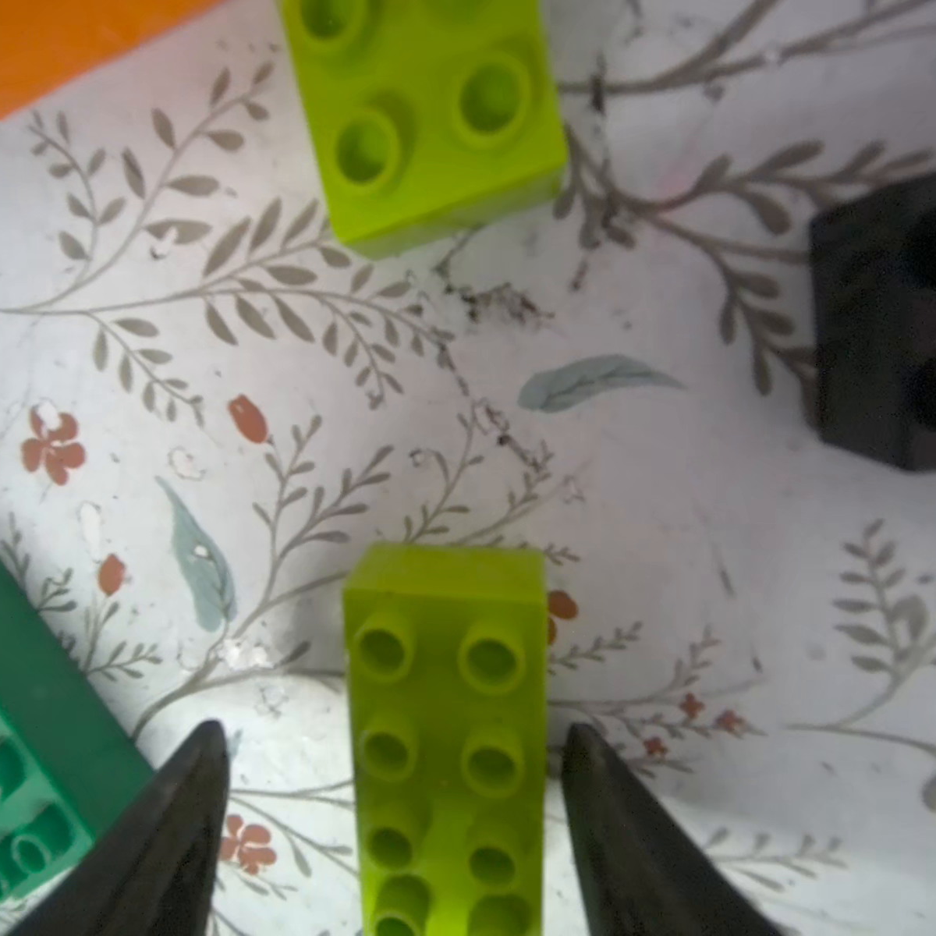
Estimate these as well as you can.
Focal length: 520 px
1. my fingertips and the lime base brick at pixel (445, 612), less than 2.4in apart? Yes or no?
Yes
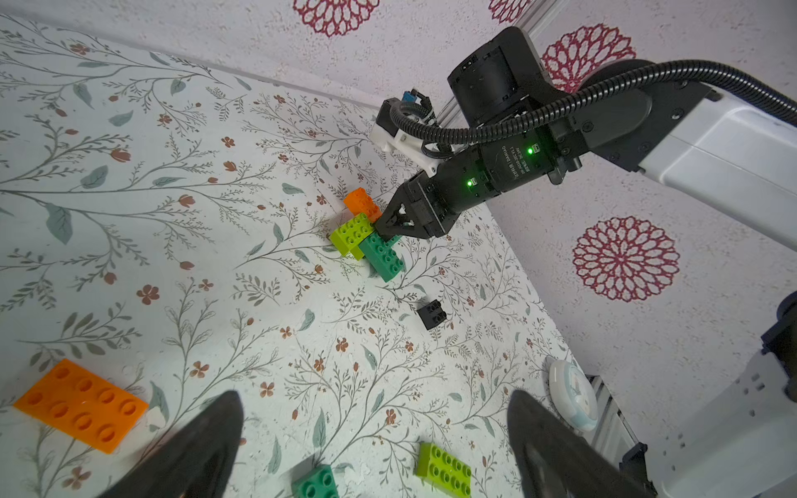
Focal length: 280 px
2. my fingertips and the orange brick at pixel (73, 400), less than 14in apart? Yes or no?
Yes
